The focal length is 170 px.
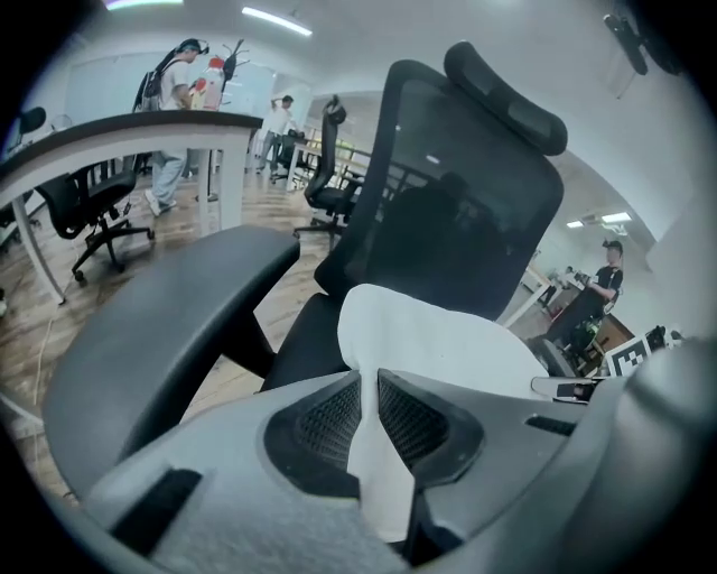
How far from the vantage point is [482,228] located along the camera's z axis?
0.300 m

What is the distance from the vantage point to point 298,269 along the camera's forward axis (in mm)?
1081

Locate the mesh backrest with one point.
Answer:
(448,202)

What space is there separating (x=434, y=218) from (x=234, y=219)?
0.456 metres

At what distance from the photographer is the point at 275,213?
1578mm

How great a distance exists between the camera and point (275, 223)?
55.82 inches

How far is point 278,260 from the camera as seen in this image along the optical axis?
5.37 inches

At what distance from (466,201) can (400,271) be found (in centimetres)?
19.5

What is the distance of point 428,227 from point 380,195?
10.7cm

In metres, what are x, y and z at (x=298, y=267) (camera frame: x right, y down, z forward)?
(-0.442, -0.137, 1.096)

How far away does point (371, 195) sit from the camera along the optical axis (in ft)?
0.904

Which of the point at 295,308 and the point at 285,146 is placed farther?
the point at 285,146

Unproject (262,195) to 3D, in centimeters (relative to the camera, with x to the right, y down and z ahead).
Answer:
(-132.2, -120.2, 186.5)

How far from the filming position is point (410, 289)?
0.347m

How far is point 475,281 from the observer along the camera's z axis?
344mm

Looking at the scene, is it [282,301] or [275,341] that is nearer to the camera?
[275,341]

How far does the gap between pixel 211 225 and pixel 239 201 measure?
125.4 cm
